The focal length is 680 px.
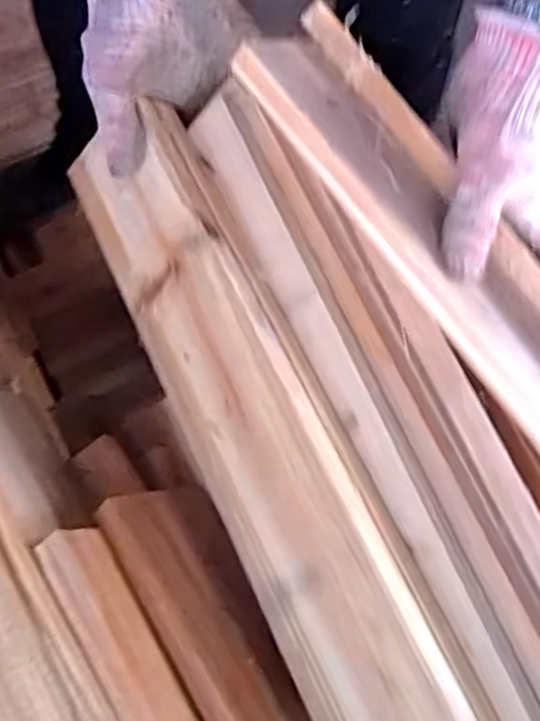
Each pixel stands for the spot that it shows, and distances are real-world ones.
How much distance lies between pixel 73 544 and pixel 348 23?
348 millimetres

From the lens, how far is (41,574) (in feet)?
1.210

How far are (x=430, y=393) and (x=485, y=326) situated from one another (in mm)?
49

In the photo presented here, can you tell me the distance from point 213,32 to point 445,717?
0.433m

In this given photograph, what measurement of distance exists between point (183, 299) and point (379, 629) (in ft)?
0.731

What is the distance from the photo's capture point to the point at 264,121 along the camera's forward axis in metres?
0.460

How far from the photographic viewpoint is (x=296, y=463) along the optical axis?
372 millimetres

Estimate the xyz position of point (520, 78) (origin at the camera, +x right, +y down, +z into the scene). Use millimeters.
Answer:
(134, -150, 355)

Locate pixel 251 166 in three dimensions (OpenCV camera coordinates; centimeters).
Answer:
(-1.1, -12.7, 44.6)

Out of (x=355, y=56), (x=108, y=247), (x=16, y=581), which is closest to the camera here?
(x=16, y=581)

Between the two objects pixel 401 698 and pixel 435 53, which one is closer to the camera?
pixel 401 698

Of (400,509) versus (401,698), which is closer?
(401,698)

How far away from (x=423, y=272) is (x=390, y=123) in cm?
10.4

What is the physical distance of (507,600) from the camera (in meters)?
0.358

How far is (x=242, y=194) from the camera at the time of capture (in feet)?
1.475

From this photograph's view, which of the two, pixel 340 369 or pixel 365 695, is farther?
pixel 340 369

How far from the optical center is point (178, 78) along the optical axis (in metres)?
0.466

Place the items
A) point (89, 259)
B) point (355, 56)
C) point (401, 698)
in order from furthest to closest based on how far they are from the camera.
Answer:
1. point (89, 259)
2. point (355, 56)
3. point (401, 698)

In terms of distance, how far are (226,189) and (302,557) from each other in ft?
0.796

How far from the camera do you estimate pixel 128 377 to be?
86.1 centimetres

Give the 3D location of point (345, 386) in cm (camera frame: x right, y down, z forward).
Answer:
(4.5, 1.5, 39.3)

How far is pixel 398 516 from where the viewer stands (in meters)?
0.368

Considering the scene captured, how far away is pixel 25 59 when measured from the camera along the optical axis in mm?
1118
